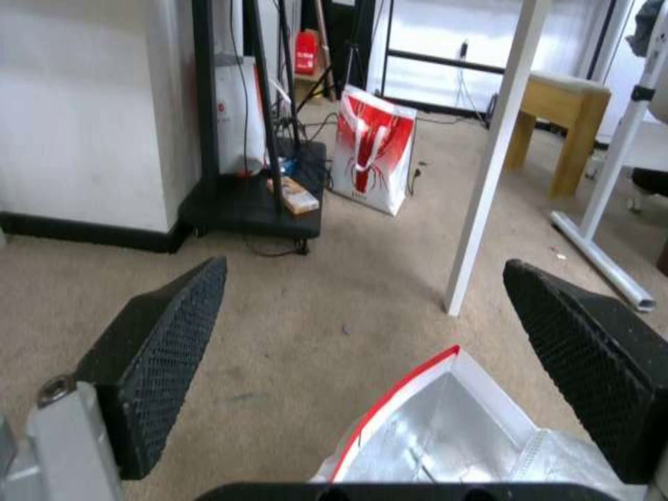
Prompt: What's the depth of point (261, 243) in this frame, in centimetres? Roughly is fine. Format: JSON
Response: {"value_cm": 105}

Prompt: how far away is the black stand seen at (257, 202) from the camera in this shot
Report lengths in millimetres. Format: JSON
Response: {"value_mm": 1061}

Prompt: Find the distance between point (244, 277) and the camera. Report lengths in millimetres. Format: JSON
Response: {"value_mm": 921}

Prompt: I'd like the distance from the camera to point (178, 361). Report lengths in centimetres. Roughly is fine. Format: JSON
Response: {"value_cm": 8}

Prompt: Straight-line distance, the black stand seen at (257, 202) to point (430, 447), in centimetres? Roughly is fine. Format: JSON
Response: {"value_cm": 80}

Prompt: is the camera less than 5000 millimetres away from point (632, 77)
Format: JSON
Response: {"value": true}

